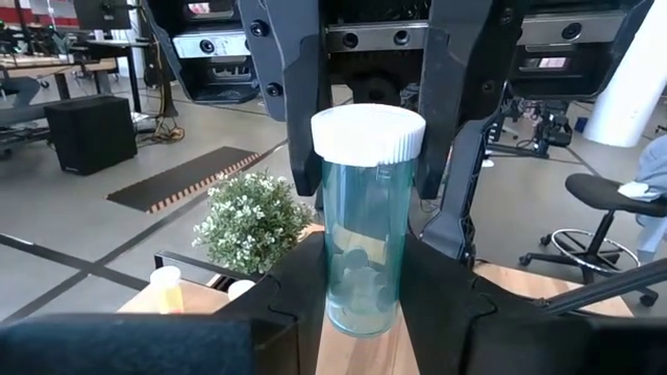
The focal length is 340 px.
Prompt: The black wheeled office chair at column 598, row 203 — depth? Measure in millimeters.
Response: Approx. 1663 mm

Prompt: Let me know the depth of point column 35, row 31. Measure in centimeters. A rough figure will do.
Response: Approx. 295 cm

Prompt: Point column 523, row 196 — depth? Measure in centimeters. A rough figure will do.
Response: Approx. 300 cm

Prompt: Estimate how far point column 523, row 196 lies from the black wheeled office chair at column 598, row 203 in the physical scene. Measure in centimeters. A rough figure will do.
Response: Approx. 139 cm

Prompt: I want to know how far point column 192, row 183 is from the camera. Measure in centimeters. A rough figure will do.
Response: Approx. 284 cm

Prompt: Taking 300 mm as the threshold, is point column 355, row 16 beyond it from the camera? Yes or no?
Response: No

